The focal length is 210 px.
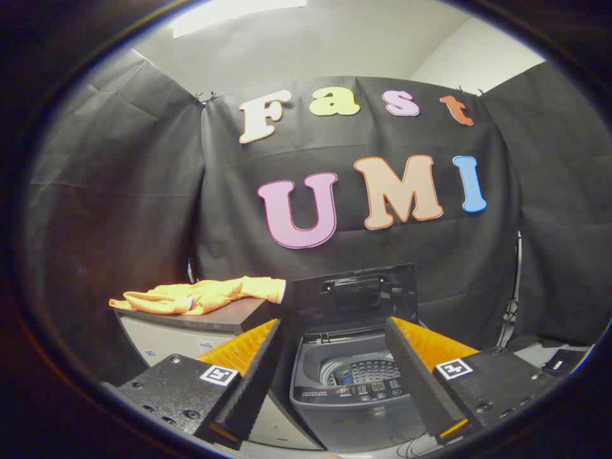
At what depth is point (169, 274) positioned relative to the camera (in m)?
0.653

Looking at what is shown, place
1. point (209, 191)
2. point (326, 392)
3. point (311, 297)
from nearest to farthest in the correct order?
1. point (326, 392)
2. point (311, 297)
3. point (209, 191)

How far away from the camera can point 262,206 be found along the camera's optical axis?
0.802 metres

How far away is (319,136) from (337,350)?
2.812 feet

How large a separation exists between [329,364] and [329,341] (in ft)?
0.263

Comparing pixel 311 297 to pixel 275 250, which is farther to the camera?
pixel 275 250

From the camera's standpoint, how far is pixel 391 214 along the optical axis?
0.703 m

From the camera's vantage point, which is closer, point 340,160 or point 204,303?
point 204,303

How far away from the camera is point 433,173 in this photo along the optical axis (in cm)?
68.6

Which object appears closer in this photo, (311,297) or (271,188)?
(311,297)

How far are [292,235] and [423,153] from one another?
647 mm

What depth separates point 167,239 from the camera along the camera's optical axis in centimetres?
66.7

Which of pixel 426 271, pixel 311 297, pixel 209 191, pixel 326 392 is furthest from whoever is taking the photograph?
pixel 209 191

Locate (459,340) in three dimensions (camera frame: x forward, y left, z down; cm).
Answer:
(62.3, -67.8, 58.5)

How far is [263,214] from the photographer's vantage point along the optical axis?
80.1 cm

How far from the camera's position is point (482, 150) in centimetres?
65.7

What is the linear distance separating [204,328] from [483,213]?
1.023 meters

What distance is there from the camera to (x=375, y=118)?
739 millimetres

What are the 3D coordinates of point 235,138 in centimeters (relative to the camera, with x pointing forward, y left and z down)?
(83.8, 33.6, -47.5)

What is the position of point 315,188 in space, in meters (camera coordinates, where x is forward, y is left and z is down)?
(0.758, -0.034, -0.174)

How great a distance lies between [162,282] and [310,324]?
555 millimetres

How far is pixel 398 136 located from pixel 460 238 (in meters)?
0.542

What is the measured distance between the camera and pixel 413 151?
702 mm
